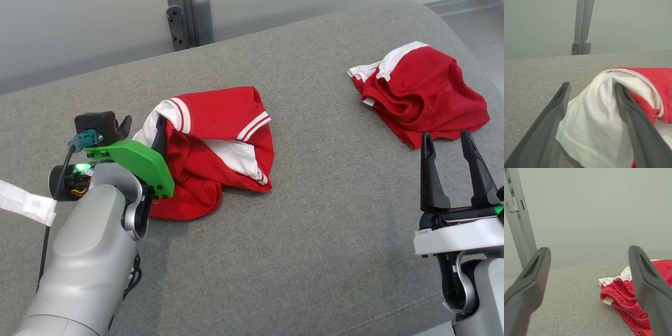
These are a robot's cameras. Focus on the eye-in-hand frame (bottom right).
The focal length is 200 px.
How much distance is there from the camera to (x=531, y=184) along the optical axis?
656 millimetres

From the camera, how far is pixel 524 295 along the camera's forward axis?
0.266 ft

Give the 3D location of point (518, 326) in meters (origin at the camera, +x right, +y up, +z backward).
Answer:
(-0.025, -0.027, -0.071)

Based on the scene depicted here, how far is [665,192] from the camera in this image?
2.444ft

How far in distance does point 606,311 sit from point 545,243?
48.2 centimetres

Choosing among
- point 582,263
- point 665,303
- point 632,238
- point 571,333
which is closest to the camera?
point 665,303

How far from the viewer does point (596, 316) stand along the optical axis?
1.047ft

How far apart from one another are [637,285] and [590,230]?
2.214 feet

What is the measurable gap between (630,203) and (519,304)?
0.721 meters

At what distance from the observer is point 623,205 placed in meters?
0.740

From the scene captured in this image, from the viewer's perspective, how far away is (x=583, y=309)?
1.106 ft

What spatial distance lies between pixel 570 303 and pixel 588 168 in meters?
0.496

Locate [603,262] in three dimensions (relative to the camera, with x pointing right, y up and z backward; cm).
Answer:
(3.8, -2.6, -49.3)

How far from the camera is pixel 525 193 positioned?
0.666 m

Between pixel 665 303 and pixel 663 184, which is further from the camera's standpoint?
pixel 663 184

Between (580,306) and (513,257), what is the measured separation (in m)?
0.493

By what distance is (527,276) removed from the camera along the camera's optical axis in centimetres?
9.0

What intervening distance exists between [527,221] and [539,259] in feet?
2.128

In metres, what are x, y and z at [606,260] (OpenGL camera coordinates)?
(0.049, -0.021, -0.505)

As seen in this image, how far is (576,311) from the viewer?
0.334 meters

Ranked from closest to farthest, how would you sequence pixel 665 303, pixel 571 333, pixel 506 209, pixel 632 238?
pixel 665 303 < pixel 571 333 < pixel 506 209 < pixel 632 238

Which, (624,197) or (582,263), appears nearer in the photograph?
(582,263)

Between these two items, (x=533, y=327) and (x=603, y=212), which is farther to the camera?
(x=603, y=212)
